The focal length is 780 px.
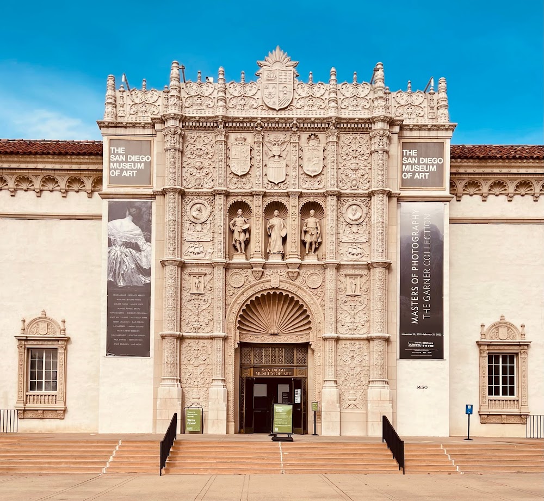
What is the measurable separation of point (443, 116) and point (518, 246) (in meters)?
5.81

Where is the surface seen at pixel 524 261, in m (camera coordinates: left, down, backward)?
(-9.69, 0.44, -30.09)

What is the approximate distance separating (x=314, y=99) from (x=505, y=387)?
13056mm

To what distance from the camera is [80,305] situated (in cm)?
2952

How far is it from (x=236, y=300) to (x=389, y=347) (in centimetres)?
585

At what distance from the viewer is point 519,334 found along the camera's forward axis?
29.7 metres

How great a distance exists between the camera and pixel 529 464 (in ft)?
75.3

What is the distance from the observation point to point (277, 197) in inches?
1141

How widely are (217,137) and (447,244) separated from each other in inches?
369

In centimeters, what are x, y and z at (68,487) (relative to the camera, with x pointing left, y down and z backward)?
(487, 569, -1878)

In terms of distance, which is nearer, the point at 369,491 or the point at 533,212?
the point at 369,491

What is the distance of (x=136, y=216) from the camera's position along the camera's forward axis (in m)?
29.0

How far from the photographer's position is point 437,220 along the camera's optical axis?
28.9m

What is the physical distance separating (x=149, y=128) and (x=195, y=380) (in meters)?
9.48

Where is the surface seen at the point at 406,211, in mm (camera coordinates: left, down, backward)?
(-4987, -1431, -29016)

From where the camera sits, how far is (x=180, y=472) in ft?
72.0

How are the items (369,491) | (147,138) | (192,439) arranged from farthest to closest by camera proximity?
1. (147,138)
2. (192,439)
3. (369,491)

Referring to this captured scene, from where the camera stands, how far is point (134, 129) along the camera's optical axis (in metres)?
29.2

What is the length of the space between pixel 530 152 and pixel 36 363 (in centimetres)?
2076

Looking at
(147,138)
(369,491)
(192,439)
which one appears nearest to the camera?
(369,491)

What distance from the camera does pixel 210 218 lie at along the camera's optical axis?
94.9 feet

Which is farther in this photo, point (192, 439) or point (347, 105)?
point (347, 105)

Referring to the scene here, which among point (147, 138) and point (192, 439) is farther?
point (147, 138)
